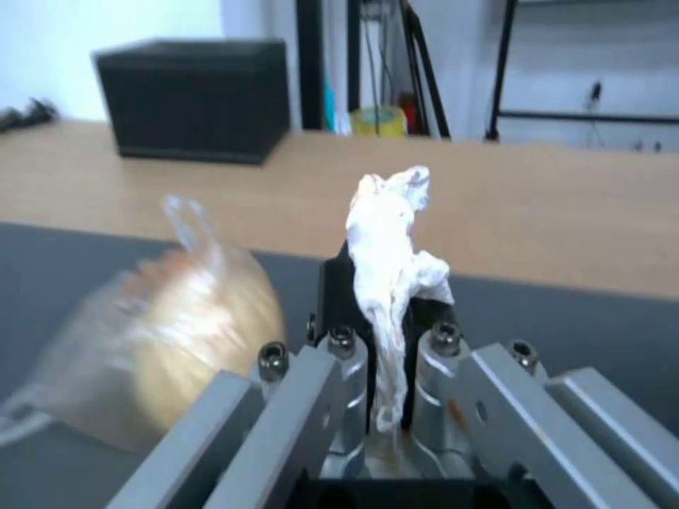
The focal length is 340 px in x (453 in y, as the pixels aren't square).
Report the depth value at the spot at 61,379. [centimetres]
~17.0 centimetres.

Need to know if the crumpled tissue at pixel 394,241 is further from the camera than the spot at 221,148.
No.

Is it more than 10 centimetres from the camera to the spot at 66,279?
Yes.

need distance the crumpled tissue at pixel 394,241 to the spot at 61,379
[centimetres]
~17.4 centimetres.

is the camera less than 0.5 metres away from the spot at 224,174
Yes.

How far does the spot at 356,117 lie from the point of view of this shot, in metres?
~0.791 metres.

